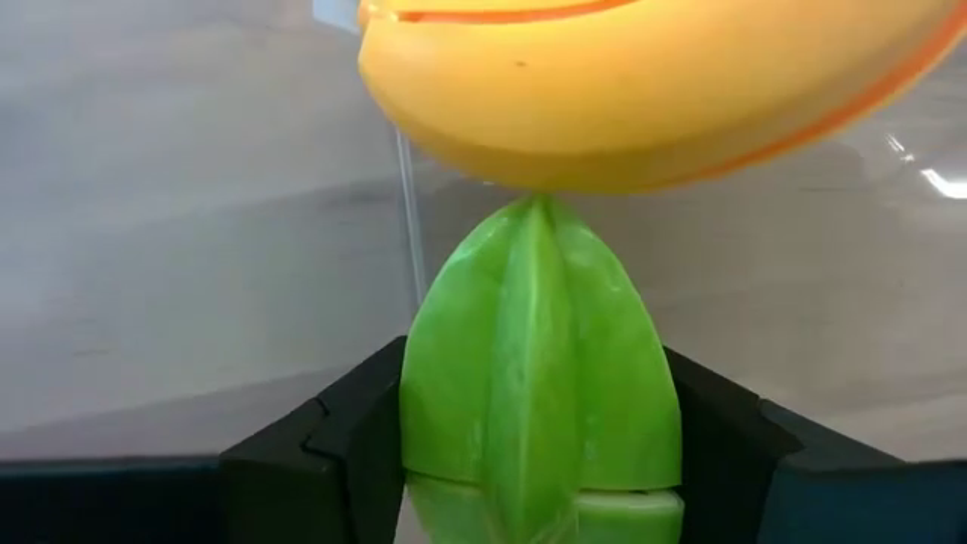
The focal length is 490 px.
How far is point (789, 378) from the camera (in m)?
0.127
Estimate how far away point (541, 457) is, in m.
0.076
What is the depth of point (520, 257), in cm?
8.3
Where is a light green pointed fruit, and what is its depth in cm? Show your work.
Position in the image: (538, 402)
Opposite edges: (404, 370), (667, 370)
Apparent span = 667 - 404 = 263 px
Physical span: about 4.3 cm
Depth = focal length * physical span / apparent span = 490 * 4.3 / 263 = 8.0 cm
